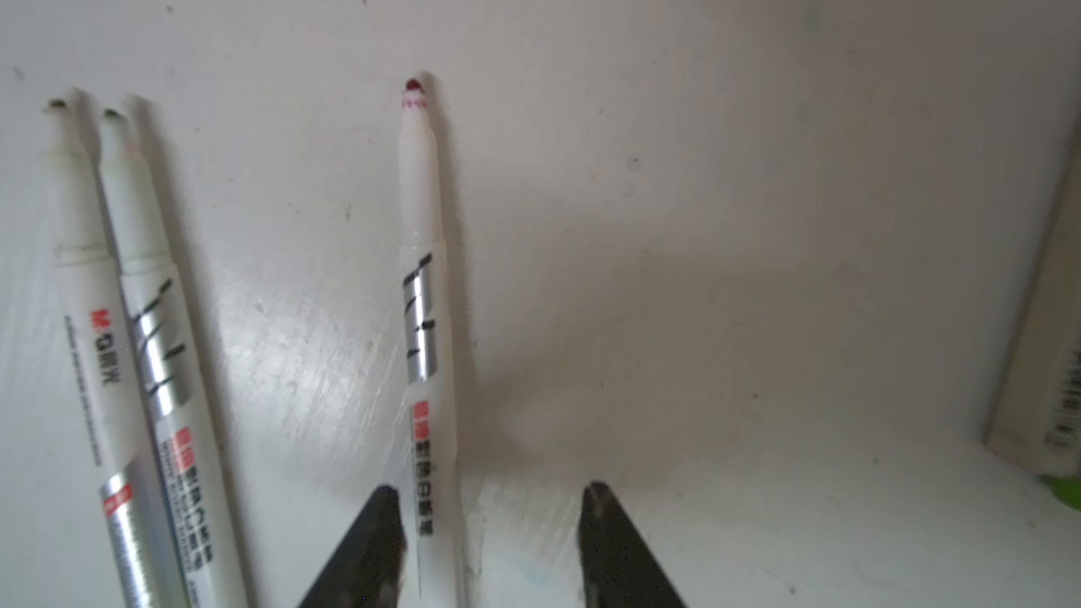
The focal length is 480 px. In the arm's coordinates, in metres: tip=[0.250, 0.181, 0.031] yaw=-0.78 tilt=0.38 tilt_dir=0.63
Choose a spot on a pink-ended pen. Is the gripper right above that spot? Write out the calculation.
Pink-ended pen: at (426, 343)
Where the gripper would land: (479, 455)
Error right in the image: about -0.013 m
Error up in the image: about 0.028 m
Image right, in the arm's axes = (cos(yaw), sin(yaw)) = (cos(-0.78), sin(-0.78)) = (0.711, -0.703)
Image up, in the arm's axes = (-sin(yaw), cos(yaw)) = (0.703, 0.711)
Move = error right * image right + error up * image up = -0.013 * (0.711, -0.703) + 0.028 * (0.703, 0.711) = (0.010, 0.029) m
New position = tip + move = (0.250, 0.181) + (0.010, 0.029) = (0.260, 0.210) m
Distance to move = sqrt(0.010^2 + 0.029^2) = 0.031 m
Lined up (within 0.02 m)? 0.031 >= 0.02, so no
